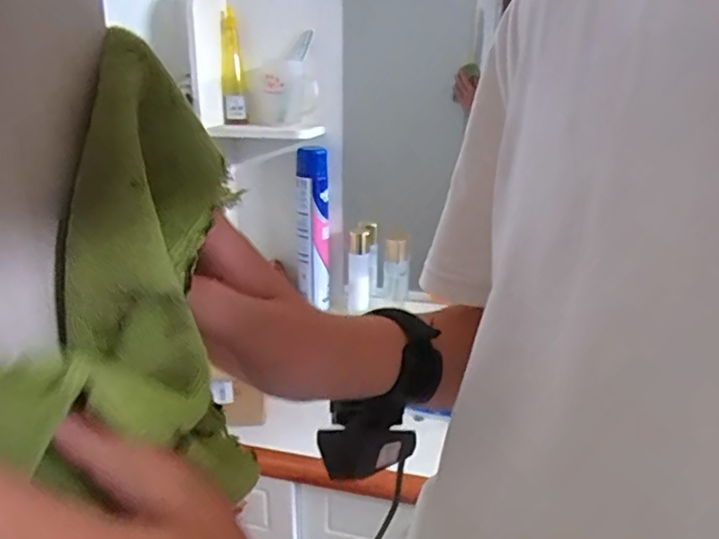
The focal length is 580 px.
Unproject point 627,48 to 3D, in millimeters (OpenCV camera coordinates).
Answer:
(102, -84, 220)

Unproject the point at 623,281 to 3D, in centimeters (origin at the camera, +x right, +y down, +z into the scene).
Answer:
(9.3, 0.4, 20.3)

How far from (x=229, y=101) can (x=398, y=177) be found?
2.038ft

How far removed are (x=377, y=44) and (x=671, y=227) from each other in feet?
3.633

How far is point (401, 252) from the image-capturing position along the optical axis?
1.096m

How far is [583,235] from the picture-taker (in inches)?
8.74

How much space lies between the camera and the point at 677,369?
0.183 metres

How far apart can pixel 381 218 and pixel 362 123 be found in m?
0.281

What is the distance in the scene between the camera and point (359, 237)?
1.086 meters

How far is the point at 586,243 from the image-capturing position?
0.721ft

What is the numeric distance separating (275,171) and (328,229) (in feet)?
0.513

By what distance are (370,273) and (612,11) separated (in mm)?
919

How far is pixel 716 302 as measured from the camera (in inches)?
6.80

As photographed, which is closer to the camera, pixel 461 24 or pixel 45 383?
pixel 45 383

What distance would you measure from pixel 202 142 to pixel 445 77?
1.511m

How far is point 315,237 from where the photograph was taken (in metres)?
1.101

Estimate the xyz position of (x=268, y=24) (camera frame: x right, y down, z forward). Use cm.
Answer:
(-15.7, -42.5, 100.7)

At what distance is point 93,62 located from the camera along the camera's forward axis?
0.203 metres

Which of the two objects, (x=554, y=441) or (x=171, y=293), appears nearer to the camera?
(x=171, y=293)

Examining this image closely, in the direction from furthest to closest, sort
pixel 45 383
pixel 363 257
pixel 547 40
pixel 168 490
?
pixel 363 257 → pixel 547 40 → pixel 168 490 → pixel 45 383

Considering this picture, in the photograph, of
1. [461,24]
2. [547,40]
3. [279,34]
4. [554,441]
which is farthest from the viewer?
[461,24]

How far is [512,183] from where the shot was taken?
0.943 ft

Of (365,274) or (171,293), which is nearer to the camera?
(171,293)
